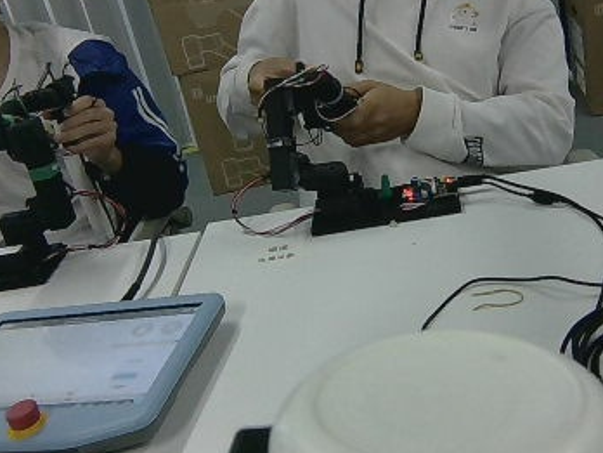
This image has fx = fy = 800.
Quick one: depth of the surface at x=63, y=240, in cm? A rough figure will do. 121 centimetres.
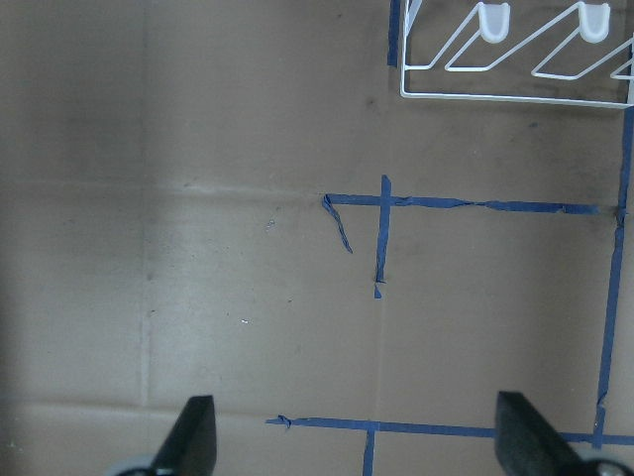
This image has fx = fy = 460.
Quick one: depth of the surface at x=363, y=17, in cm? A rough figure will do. 46 centimetres.
